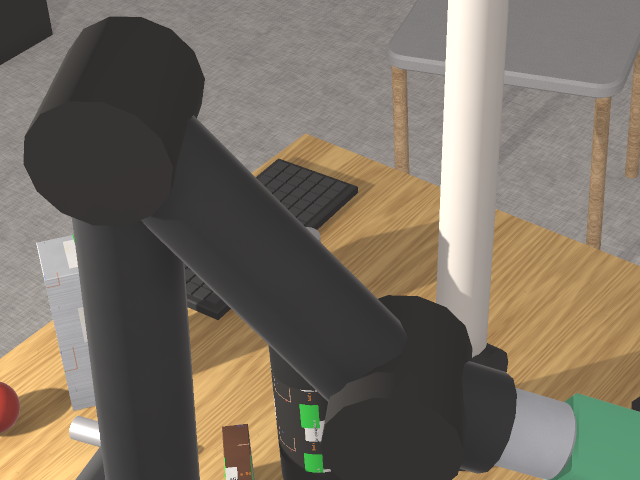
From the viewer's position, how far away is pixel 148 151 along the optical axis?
0.892 meters

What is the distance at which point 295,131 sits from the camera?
338.1cm

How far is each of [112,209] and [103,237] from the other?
4.1 centimetres

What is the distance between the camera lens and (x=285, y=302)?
944 millimetres

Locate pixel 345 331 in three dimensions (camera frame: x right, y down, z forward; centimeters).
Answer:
(1.6, 5.8, 95.3)

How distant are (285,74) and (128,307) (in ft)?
8.615

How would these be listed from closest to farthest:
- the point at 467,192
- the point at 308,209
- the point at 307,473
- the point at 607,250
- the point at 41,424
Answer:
the point at 467,192, the point at 307,473, the point at 41,424, the point at 308,209, the point at 607,250

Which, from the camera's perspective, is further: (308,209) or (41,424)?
(308,209)

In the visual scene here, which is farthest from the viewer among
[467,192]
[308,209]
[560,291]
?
[308,209]

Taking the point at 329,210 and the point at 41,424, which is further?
the point at 329,210

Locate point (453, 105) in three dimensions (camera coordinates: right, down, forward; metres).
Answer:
(0.120, -0.121, 1.349)

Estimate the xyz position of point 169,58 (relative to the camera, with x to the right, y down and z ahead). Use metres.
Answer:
(-0.094, -0.114, 0.936)

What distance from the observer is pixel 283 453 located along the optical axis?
5.072 feet

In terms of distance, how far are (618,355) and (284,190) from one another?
0.507 meters

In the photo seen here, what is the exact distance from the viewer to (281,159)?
2029mm

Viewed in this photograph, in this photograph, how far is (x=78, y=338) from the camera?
162.3 cm

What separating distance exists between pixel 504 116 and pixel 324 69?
474mm

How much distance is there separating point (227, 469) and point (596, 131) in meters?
1.378

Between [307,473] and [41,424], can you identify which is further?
[41,424]

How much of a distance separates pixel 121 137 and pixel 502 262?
102.3 cm

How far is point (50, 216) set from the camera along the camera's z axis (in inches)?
125.08

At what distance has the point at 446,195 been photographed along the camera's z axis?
4.617ft

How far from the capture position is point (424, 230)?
75.13 inches
